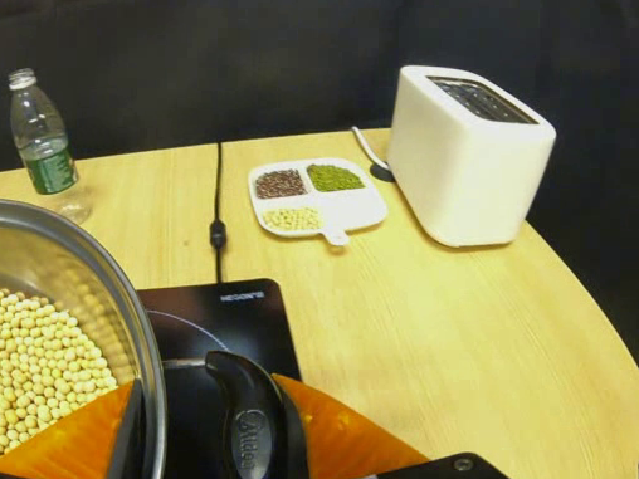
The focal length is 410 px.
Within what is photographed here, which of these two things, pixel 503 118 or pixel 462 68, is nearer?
pixel 503 118

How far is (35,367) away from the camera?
0.163 metres

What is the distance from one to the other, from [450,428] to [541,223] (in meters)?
0.748

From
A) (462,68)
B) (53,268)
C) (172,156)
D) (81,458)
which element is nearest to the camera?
(81,458)

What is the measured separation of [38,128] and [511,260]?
0.558 meters

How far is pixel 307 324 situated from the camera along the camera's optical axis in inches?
13.88

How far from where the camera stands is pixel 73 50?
50.0cm

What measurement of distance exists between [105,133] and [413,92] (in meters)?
0.529

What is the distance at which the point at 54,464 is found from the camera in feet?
0.220

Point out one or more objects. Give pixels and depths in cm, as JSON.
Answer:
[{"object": "white toaster", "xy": [472, 155], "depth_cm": 34.0}, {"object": "black induction cooktop", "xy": [229, 306], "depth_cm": 30.8}]

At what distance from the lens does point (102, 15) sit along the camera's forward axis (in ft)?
1.557

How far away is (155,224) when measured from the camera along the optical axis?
0.461 meters

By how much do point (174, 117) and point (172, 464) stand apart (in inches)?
24.89

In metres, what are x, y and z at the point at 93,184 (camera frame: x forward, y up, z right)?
(0.530, 0.092, -0.334)

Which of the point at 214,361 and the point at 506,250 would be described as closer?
the point at 214,361

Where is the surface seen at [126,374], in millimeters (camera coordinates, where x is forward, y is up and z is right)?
(159, -72, -83)

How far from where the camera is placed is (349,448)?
9.3cm

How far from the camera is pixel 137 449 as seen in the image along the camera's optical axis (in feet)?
0.288
